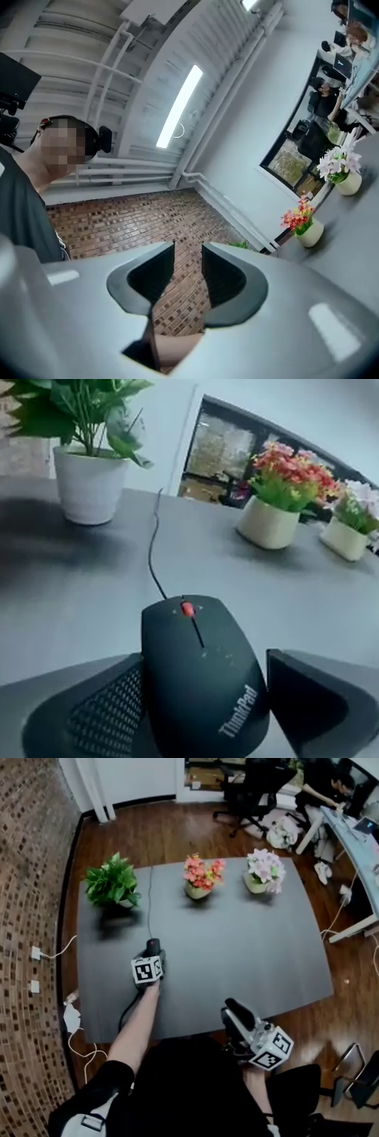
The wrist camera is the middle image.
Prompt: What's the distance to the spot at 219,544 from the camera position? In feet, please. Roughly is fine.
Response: approximately 1 foot

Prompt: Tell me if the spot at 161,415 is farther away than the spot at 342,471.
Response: nope

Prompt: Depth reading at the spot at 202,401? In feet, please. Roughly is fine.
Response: approximately 6 feet

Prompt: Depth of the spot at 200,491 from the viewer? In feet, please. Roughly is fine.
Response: approximately 8 feet

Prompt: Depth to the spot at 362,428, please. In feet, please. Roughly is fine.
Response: approximately 7 feet

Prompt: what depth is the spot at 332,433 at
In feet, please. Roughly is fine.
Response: approximately 7 feet

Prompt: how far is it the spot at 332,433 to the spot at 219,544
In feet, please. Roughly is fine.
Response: approximately 10 feet

